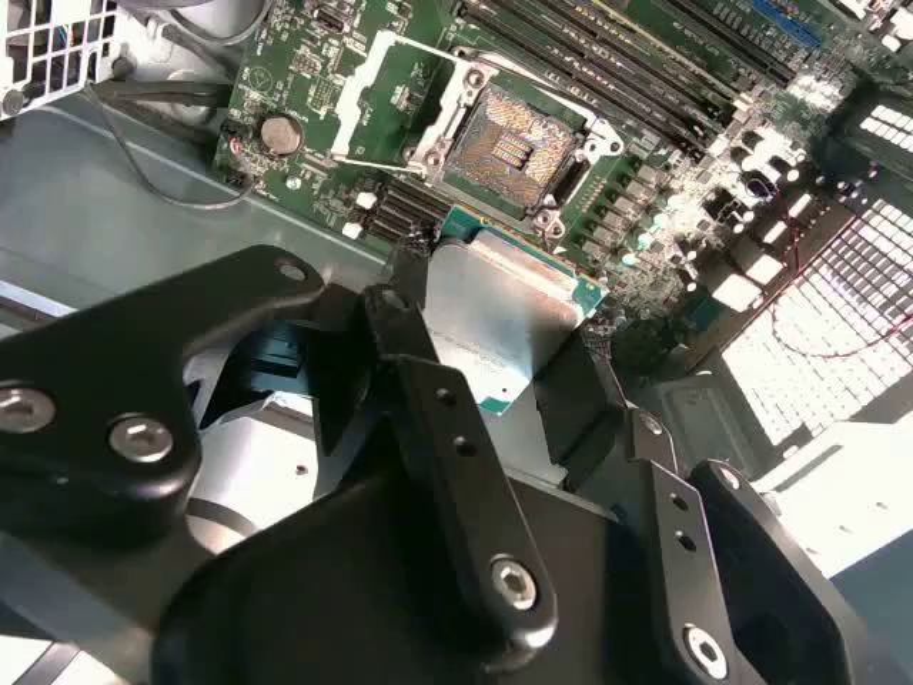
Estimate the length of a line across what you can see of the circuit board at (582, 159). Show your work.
Physical size ≈ 32.3 cm
Edge pixels: (216, 159), (808, 159)
Size in the image = 808 − 216 = 592 px
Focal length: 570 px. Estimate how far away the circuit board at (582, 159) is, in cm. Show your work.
Distance from the camera = focal length × physical size ÷ size in the image = 570 × 32.3 ÷ 592 = 31.1 cm
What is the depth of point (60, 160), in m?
0.264
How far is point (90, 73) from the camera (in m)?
0.276
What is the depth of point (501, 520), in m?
0.070
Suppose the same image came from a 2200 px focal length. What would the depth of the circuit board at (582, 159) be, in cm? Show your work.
Distance from the camera = focal length × physical size ÷ size in the image = 2200 × 32.3 ÷ 592 = 120.0 cm
